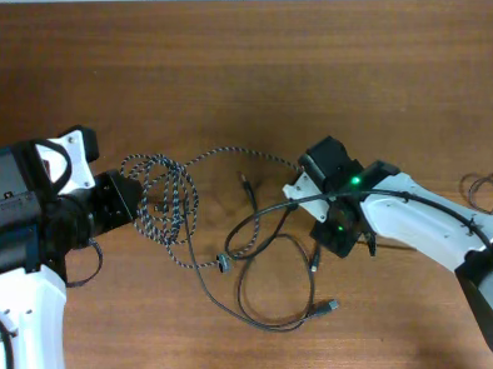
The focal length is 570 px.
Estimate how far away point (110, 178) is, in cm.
65.9
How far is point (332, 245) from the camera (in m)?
0.825
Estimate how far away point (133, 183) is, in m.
0.750
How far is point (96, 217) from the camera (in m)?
0.649
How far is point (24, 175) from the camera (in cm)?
56.7
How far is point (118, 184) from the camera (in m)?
0.664
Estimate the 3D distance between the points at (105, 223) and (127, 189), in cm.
9.8
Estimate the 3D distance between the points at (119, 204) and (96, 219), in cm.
3.1
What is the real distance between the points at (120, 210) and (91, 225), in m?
0.038
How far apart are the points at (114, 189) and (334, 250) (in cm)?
32.4
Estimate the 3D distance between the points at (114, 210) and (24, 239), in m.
0.165
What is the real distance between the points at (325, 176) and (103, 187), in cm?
27.6
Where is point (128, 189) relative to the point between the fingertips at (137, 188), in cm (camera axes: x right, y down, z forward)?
-0.9, 0.1, -1.0
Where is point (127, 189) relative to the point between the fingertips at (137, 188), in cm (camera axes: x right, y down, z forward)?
-1.0, 0.1, -1.2
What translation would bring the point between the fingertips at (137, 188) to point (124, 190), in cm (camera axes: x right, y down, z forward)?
-1.2, 0.3, -1.5
